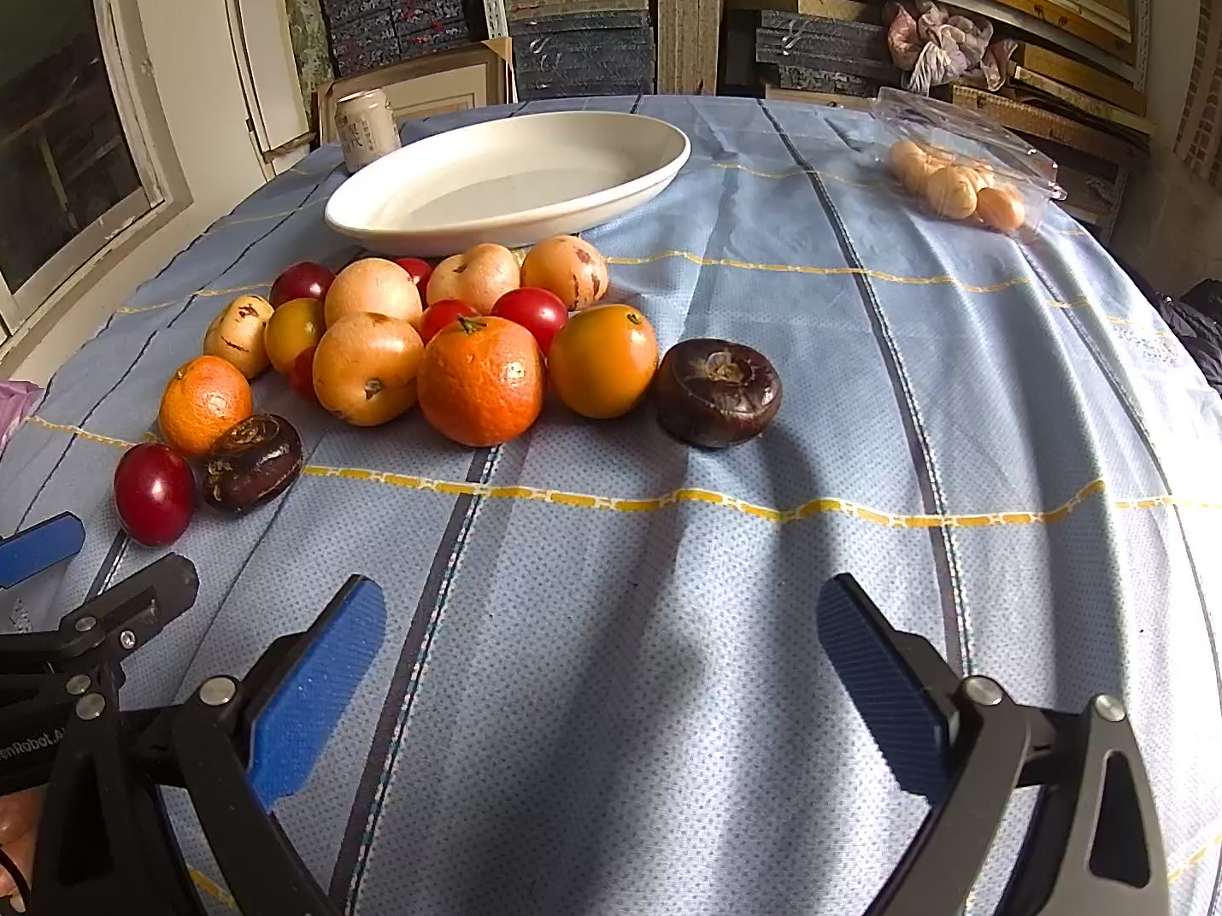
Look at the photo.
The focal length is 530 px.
The width across the orange near (x=481, y=378) works out to 43 millimetres.
The pale yellow fruit near (x=234, y=335) appears at a camera distance of 205 millimetres.
Ranking the red tomato near (x=533, y=308) and the orange near (x=481, y=378) by depth, the farther comes out as the red tomato.
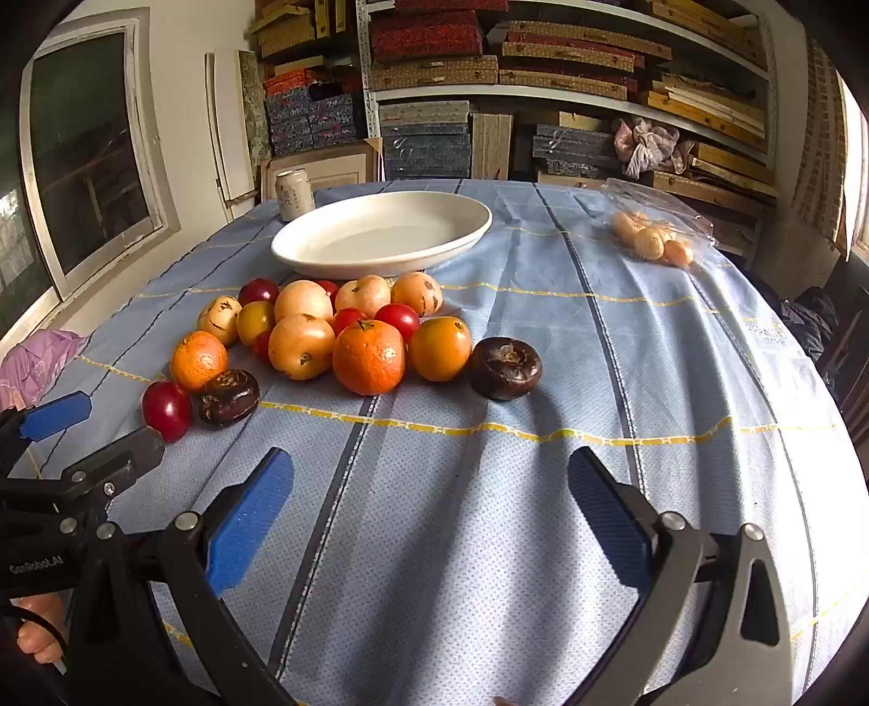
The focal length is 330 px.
The red tomato near (x=402, y=317) appears at a camera distance of 221 millimetres.
Ranking the pale can near (x=294, y=192) and the orange near (x=369, y=349) by depth, the farther comes out as the pale can.
